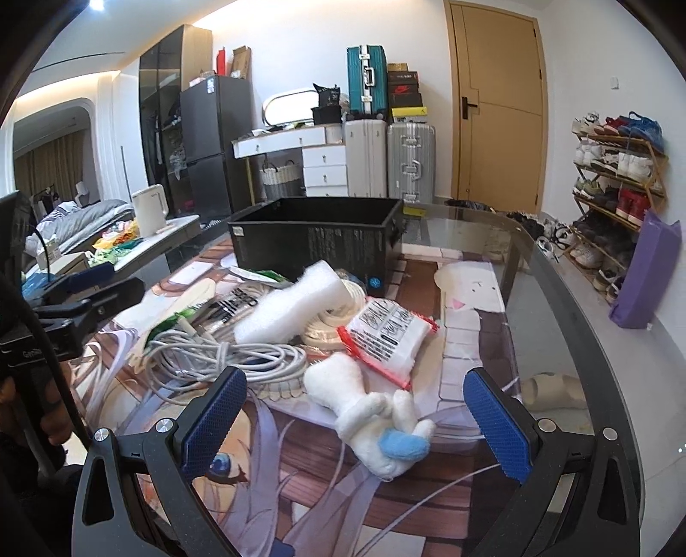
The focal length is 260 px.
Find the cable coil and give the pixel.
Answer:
(223,359)

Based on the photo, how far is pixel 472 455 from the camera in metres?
0.12

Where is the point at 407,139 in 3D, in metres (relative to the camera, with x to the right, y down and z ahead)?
(0.361, -1.094, 1.574)

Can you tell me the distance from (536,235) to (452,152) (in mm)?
1047

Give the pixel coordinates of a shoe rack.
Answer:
(618, 180)

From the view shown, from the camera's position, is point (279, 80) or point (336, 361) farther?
point (279, 80)

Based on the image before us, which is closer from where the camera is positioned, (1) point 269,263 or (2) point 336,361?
(2) point 336,361

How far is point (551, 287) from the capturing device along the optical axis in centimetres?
27.3

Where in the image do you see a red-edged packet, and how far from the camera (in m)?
[386, 334], 0.171 m

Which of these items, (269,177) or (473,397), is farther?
(269,177)

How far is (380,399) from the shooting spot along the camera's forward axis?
11.6 centimetres

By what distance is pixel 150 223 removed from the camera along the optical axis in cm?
89.1

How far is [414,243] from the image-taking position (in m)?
0.40

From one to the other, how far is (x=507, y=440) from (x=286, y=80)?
2.78 metres

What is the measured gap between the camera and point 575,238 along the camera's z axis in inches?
50.56

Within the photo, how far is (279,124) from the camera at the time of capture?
1.96m

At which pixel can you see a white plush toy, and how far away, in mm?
(369, 407), 116 mm

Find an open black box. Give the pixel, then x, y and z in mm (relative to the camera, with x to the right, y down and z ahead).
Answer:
(316,240), at (-37, -53, 241)

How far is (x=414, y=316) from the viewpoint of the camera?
0.19 m

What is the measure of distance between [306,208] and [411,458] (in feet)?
1.08

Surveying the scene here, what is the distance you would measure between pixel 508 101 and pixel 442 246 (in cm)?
233.6

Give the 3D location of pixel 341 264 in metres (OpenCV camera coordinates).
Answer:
(-0.014, -0.031, 0.247)
